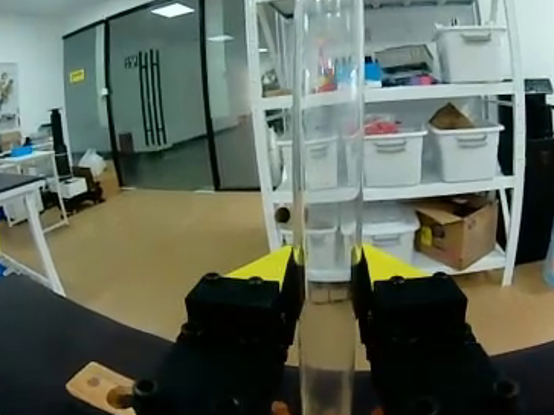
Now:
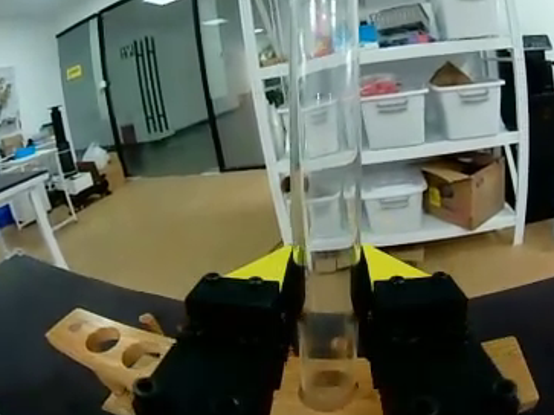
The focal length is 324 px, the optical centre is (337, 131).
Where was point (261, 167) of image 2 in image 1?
[256, 189]
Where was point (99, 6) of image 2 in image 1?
[107, 13]
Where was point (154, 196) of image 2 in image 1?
[148, 209]
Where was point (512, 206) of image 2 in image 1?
[502, 248]
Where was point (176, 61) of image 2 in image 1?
[179, 77]
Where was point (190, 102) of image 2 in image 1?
[189, 117]
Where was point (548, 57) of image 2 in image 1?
[549, 101]
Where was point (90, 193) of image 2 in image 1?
[84, 198]
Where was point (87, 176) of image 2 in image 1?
[82, 181]
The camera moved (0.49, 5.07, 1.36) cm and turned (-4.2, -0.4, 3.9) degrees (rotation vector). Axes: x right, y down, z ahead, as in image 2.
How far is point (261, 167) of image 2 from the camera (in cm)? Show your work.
In image 1: (256, 189)
Lens distortion: small
Corrected for the turn = (256, 189) rotated by (4.2, 0.4, -3.9) degrees = (263, 170)
Disparity in y = 170 − 167 = 3 px, too small to triangulate
Depth ≈ 338.9 cm
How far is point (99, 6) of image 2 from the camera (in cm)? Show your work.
In image 1: (107, 13)
Lens distortion: too large to triangulate
Depth ≈ 323.0 cm
